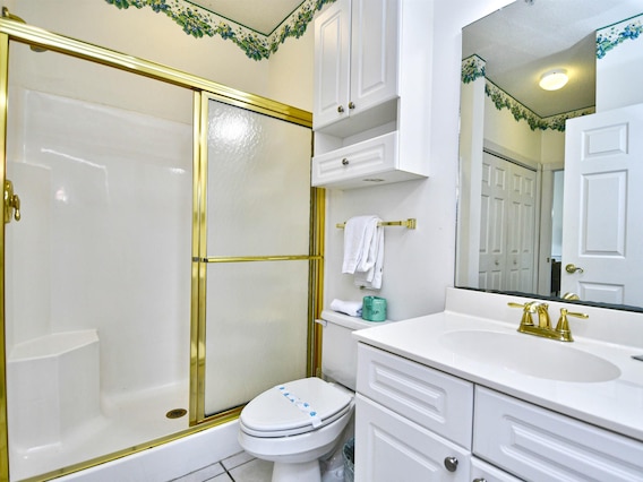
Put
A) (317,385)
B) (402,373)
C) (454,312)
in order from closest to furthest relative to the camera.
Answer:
(402,373) < (454,312) < (317,385)

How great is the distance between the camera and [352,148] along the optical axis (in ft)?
4.78

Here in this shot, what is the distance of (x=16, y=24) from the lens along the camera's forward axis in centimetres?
117

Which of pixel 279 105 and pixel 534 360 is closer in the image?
pixel 534 360

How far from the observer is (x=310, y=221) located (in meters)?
1.94

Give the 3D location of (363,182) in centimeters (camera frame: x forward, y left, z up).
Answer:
(158, -22, 29)

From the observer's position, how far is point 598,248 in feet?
3.14

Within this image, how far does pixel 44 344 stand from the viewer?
5.68 feet

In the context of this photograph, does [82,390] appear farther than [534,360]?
Yes

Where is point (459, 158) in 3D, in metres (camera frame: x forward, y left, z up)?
(1.30, -0.58, 0.35)

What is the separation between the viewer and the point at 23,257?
5.73ft

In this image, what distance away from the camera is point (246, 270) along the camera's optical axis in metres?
1.72

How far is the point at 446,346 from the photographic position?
3.25 ft

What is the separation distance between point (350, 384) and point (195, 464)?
83cm

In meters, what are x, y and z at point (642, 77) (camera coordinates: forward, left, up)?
(0.89, -0.95, 0.49)

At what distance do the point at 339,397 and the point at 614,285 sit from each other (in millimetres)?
1084

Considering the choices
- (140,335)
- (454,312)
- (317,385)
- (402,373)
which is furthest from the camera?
(140,335)

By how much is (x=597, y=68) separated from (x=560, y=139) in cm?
23

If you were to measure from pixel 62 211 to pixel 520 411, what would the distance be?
2.38m

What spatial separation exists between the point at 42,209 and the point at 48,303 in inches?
20.8

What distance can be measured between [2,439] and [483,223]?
1.97 metres

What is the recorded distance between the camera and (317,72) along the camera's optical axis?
167cm
